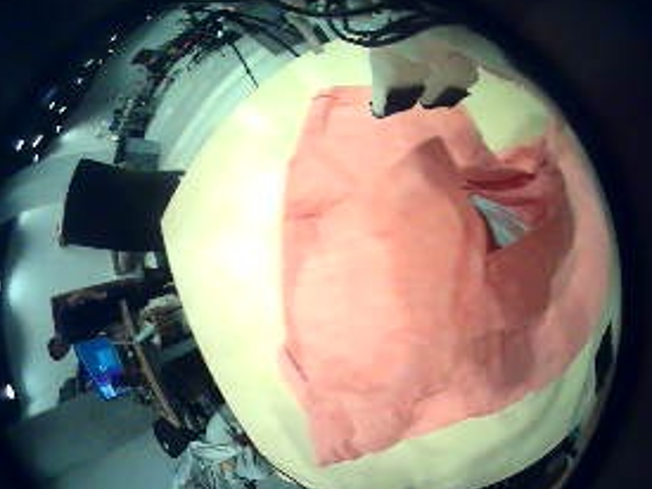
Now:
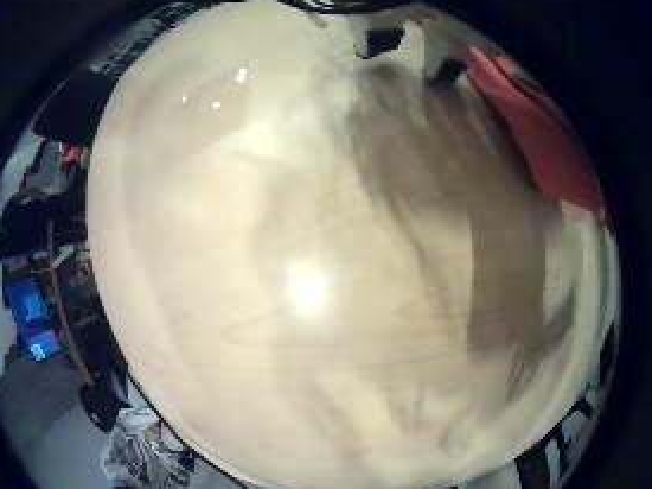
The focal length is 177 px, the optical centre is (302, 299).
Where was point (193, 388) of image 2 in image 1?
[291, 444]
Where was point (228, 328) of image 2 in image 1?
[308, 433]
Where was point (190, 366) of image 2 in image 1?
[292, 439]
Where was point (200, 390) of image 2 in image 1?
[294, 445]
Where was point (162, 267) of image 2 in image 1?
[283, 415]
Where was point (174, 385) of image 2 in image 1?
[280, 442]
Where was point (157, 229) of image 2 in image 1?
[280, 406]
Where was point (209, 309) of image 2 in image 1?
[302, 429]
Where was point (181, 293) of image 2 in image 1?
[291, 423]
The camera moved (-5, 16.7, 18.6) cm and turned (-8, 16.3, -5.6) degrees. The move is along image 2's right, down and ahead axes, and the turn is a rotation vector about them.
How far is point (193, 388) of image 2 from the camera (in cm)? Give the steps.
In image 1: (291, 444)
Lens distortion: too large to triangulate
Estimated depth ≈ 10.8 cm
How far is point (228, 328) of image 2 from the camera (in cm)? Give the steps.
In image 1: (308, 433)
Lens distortion: too large to triangulate
Estimated depth ≈ 7.8 cm
